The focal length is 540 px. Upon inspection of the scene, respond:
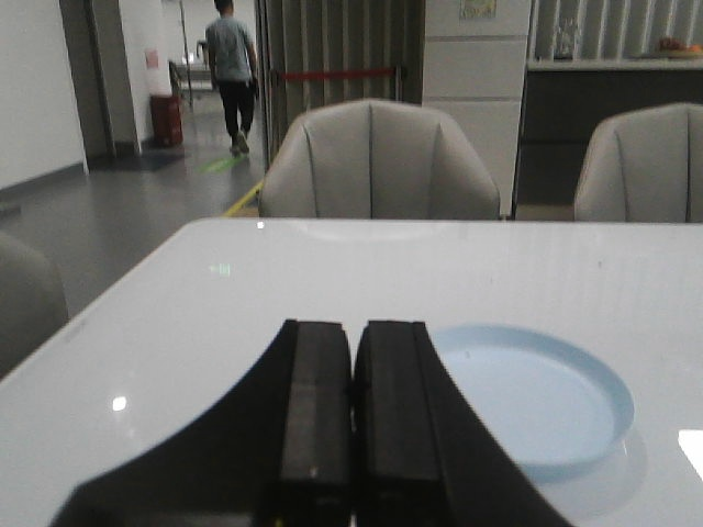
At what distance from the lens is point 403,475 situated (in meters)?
0.071

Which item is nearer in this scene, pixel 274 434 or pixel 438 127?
pixel 274 434

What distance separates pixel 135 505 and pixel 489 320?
0.546 m

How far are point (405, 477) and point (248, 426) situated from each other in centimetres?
2.4

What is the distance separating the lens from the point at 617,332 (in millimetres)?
547

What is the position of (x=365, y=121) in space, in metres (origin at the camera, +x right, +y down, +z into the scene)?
(0.028, -0.258, 1.181)

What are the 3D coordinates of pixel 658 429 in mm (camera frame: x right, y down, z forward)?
(229, 143, 407)

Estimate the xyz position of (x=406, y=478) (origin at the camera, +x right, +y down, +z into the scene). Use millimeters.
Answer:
(7, 31, 71)

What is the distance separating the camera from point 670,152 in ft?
3.405

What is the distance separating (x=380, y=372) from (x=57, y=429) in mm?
411

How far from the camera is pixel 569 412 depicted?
42.8 cm

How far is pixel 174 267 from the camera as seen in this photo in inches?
28.61

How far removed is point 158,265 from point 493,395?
486 millimetres

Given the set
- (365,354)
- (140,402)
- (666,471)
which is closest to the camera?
(365,354)

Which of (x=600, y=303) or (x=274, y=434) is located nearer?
(x=274, y=434)

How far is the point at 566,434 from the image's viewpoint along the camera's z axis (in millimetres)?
403

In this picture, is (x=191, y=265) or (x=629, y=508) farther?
(x=191, y=265)

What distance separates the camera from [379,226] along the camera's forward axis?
2.910 feet

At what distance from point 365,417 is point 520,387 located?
412 millimetres

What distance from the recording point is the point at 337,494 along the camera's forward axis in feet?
0.231

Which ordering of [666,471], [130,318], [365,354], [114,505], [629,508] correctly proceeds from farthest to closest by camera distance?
[130,318] > [666,471] > [629,508] > [365,354] > [114,505]

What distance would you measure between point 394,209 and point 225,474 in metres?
1.119

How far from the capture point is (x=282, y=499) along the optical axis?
7.0 centimetres
